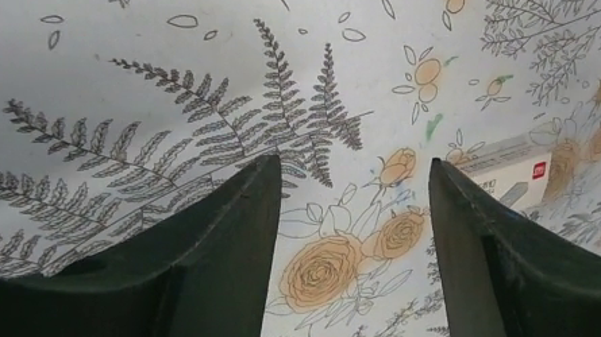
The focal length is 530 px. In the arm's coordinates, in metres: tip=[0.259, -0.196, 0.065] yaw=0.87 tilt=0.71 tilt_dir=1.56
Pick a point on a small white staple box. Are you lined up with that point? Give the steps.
Small white staple box: pixel (512, 167)
Where the gripper would land, going straight down: (281, 107)
Gap right in the image ~ 0.106 m
Gap up in the image ~ -0.052 m
Image right, in the arm's axes = (cos(yaw), sin(yaw)) = (cos(0.87), sin(0.87)) = (0.645, 0.764)
Image up, in the arm's axes = (-sin(yaw), cos(yaw)) = (-0.764, 0.645)
Move = gap right * image right + gap up * image up = 0.106 * (0.645, 0.764) + (-0.052) * (-0.764, 0.645) = (0.108, 0.047) m
Target = tip + move = (0.259, -0.196) + (0.108, 0.047) = (0.367, -0.149) m
Distance to move = sqrt(0.108**2 + 0.047**2) = 0.118 m
Lined up (within 0.02 m)? 0.118 >= 0.02, so no
